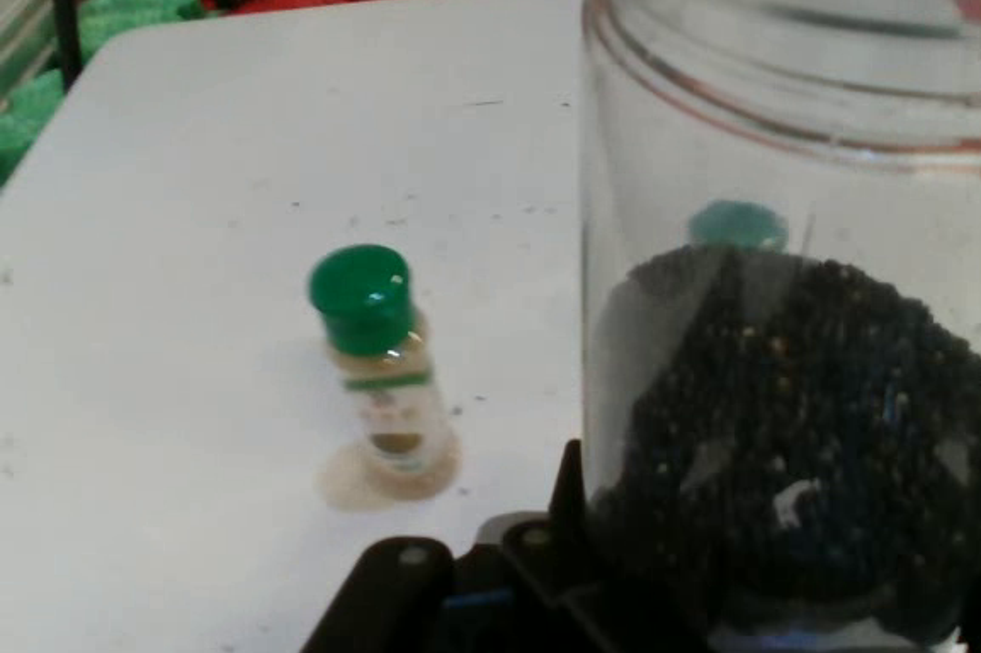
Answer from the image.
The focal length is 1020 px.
Operator: If the spice bottle at pixel column 361, row 284 drifted to the right in the image and the jar at pixel column 852, row 475 didn't move, would the two get closer horizontally?
Robot: yes
Operator: If this image were shown on a transparent display and viewed from its back, is the spice bottle at pixel column 361, row 284 to the right or left of the jar at pixel column 852, row 475?
Robot: right
Operator: If a lamp at the camera lit two equally pale objects, which would get less light, the spice bottle at pixel column 361, row 284 or the jar at pixel column 852, row 475?
Robot: the spice bottle
Operator: Does the jar at pixel column 852, row 475 fail to be nearer the camera than the spice bottle at pixel column 361, row 284?
Robot: no
